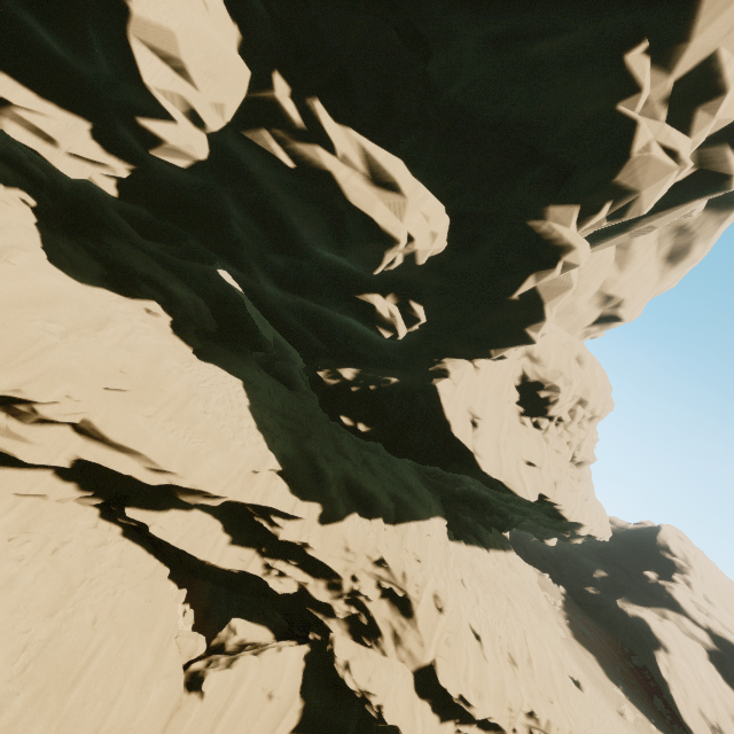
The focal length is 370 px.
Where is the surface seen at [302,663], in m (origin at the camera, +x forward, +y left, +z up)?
(13.70, 2.42, -11.07)

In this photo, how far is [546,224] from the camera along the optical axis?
548 inches

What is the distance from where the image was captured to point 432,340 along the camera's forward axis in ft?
63.1

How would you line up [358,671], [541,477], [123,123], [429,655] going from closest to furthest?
[123,123] < [358,671] < [429,655] < [541,477]

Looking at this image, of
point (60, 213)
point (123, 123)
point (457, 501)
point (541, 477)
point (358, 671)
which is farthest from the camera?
point (457, 501)

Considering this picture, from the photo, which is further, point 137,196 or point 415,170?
point 415,170

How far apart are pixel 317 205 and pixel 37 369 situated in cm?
866

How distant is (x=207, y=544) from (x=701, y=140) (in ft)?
73.4

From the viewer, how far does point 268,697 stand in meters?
12.4

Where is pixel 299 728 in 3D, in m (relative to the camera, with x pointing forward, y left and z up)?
(12.97, 2.37, -12.79)

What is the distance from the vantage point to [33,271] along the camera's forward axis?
9914mm

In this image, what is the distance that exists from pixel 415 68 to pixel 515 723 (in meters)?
25.5

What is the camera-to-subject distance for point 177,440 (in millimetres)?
11570

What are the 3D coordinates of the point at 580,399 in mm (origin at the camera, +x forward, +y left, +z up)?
(20484, -11939, -1824)

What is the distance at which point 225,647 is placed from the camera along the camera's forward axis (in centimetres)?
1382

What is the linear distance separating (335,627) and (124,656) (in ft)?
26.1

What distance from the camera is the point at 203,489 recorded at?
37.4 ft

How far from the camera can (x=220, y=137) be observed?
1152cm

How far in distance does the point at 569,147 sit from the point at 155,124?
1296 centimetres

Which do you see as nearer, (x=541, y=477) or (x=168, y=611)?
(x=168, y=611)

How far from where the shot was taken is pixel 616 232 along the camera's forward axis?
17.9 m

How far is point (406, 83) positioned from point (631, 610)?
67.9 metres

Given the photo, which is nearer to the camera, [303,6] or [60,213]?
[303,6]
